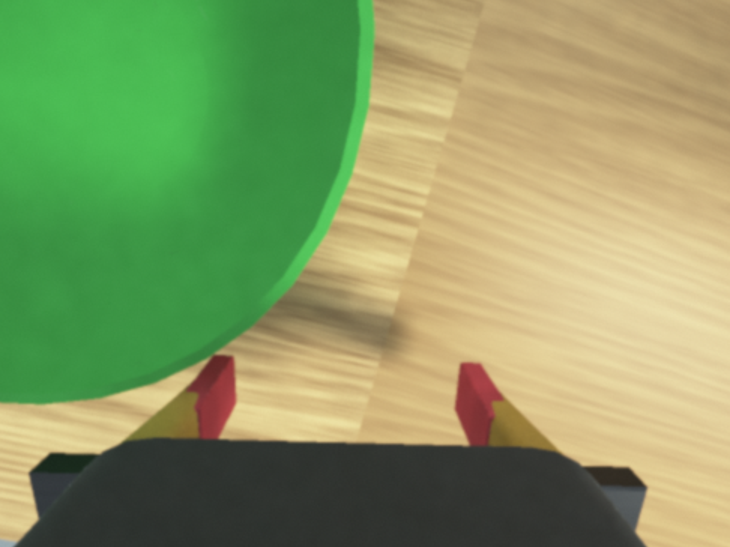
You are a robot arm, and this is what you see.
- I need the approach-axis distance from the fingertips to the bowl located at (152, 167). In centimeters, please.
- 1.7 centimeters
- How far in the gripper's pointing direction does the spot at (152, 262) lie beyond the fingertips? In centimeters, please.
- 0.8 centimeters
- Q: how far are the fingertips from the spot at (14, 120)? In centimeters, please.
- 13.4 centimeters
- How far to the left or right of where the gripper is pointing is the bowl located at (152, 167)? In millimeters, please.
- 63 millimeters to the left
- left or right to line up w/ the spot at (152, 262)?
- left
